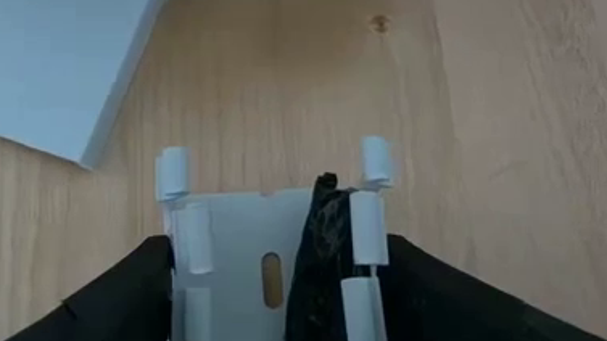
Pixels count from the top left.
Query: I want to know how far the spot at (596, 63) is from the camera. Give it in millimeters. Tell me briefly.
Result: The spot at (596, 63) sits about 143 mm away.
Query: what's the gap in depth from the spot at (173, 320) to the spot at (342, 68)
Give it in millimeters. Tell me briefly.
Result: Around 49 mm, I think.
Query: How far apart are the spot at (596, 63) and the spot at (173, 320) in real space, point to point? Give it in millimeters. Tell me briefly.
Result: The distance is about 123 mm.
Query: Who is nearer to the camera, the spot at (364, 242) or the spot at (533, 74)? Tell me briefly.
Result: The spot at (364, 242) is nearer the lens.
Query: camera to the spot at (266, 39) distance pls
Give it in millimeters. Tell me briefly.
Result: It's roughly 139 mm from the lens.
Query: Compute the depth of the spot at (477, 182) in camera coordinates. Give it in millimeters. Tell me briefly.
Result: Maybe 134 mm.
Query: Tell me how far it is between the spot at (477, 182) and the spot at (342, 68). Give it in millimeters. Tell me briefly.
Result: About 44 mm, straight-line.
